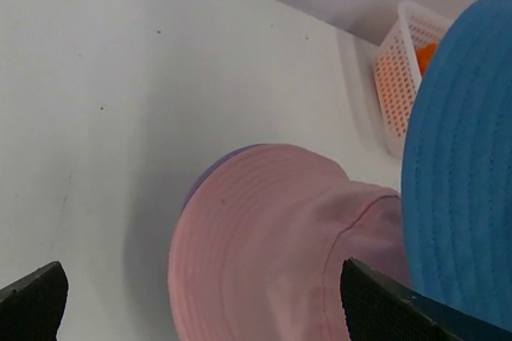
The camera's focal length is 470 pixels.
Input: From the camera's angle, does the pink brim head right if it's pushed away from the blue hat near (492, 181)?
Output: no
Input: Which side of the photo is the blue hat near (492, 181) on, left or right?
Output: right
